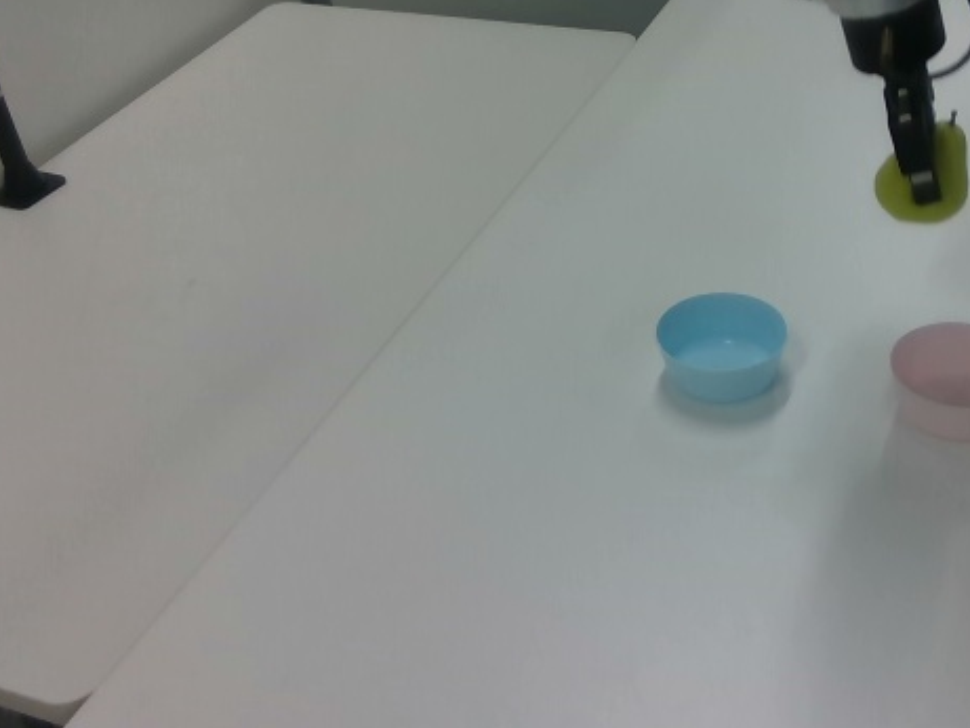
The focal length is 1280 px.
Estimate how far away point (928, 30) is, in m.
0.975
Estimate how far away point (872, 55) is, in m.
0.986
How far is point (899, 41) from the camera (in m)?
0.971
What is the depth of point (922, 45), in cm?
97.6
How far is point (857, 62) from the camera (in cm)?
100.2
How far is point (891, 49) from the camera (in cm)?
97.5
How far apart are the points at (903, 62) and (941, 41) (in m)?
0.037
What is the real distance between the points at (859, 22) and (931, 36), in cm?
5.5
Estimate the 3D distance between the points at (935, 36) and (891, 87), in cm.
4.9
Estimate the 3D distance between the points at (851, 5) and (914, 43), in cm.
5.8
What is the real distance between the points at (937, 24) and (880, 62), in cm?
5.1
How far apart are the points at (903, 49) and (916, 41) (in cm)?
1.1
